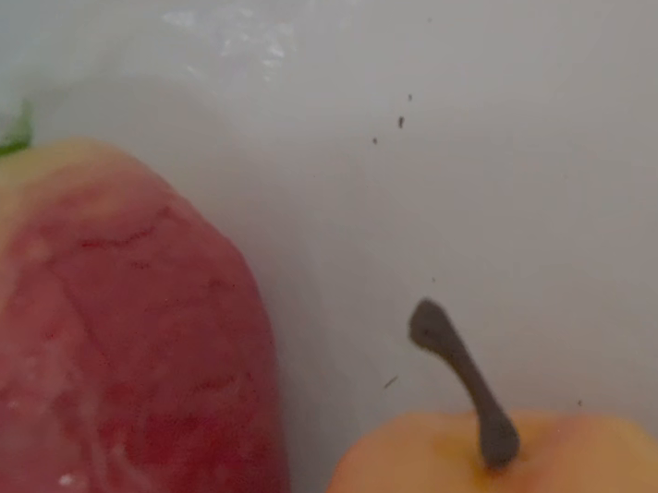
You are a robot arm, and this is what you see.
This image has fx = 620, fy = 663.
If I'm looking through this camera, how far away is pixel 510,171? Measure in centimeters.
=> About 10.6 cm.
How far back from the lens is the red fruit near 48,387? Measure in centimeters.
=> Looks like 8.8 cm.
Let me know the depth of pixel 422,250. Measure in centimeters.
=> 11.2 cm.
